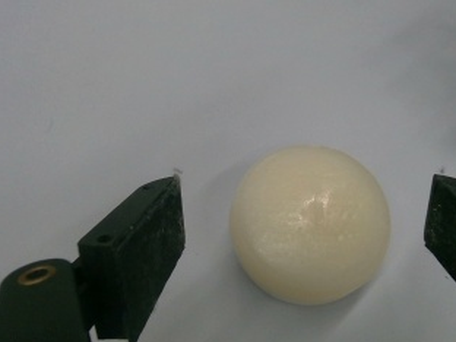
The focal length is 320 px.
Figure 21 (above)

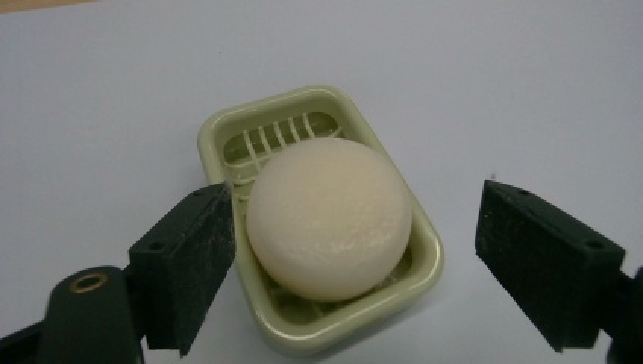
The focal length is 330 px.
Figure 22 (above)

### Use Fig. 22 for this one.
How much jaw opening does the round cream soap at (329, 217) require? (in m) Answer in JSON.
{"value_m": 0.069}

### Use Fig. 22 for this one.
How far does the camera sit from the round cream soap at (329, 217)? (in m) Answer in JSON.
{"value_m": 0.126}

